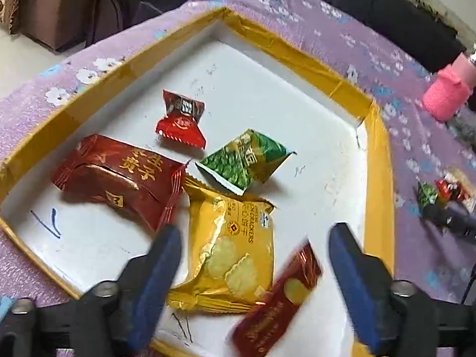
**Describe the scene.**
A shallow white box with yellowish edges sits on a purple floral cloth, holding several wrapped snacks in red, green and gold. Two dark, blurry gripper fingers reach in from the bottom of the view. A pink object and some other colorful items are on the cloth to the right.

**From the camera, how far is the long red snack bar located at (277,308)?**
167 mm

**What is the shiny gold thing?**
A wrapped snack pack

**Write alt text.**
Dark gripper fingers reach into a white box of colorful wrapped snacks on a floral cloth.

